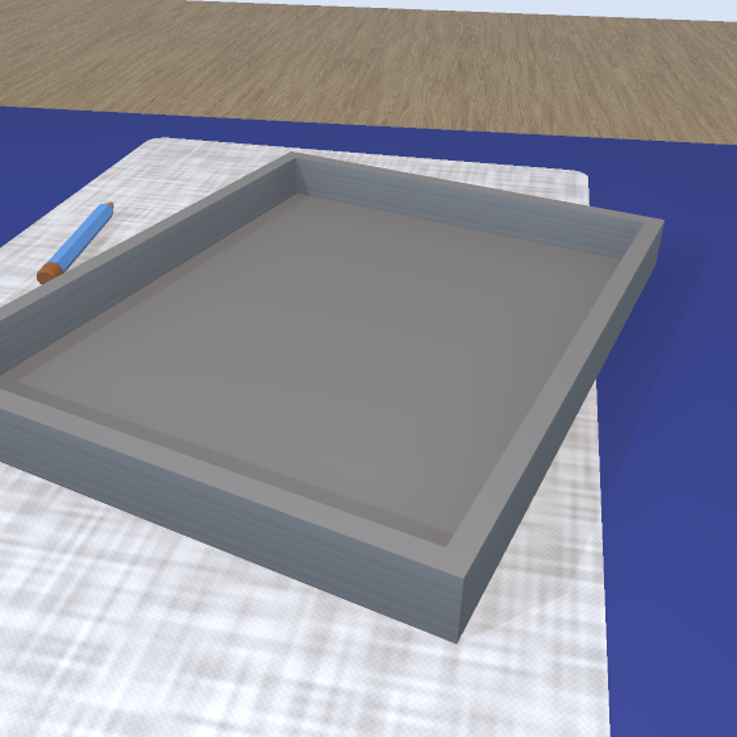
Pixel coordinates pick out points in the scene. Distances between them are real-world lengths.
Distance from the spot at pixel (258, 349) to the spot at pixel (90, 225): 5.5 inches
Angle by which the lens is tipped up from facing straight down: 58°
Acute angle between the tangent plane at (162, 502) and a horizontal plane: 90°
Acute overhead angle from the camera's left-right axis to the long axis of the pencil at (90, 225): 86°
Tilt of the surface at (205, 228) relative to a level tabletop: 90°
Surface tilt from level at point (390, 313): 0°
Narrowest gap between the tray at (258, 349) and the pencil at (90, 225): 1.1 inches
